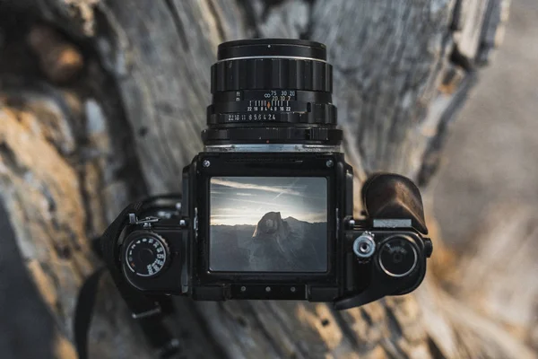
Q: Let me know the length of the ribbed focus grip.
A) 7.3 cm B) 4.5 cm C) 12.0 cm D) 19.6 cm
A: A)
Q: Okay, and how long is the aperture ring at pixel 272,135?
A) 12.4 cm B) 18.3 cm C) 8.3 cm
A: C)
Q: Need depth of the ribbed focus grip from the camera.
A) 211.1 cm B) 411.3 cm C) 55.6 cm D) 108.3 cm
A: C)
